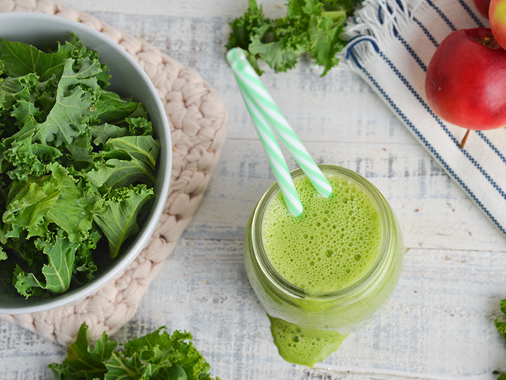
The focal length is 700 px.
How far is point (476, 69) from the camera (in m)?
0.45
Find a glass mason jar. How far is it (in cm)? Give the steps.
Position in the image: (323, 300)
Endpoints: (253, 289), (402, 243)
Span in pixels = √((402 - 253)² + (289 - 243)²) = 156 px
Actual span ≈ 9.1 cm
Depth = focal length × actual span / span in pixels = 700 × 9.1 / 156 = 40.8 cm
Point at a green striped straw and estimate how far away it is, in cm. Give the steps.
Position in the image: (275, 119)
Endpoints: (228, 51), (329, 195)
Span in pixels = √((329 - 228)² + (195 - 51)²) = 176 px
Actual span ≈ 8.1 cm
Depth = focal length × actual span / span in pixels = 700 × 8.1 / 176 = 32.2 cm
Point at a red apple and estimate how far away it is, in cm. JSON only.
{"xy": [477, 81], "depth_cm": 44.4}
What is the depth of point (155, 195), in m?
0.43
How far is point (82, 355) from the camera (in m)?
0.47
